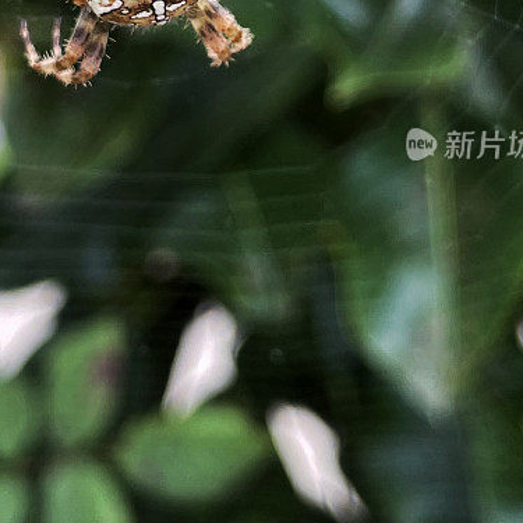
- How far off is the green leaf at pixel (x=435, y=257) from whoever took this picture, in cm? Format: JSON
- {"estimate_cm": 25}
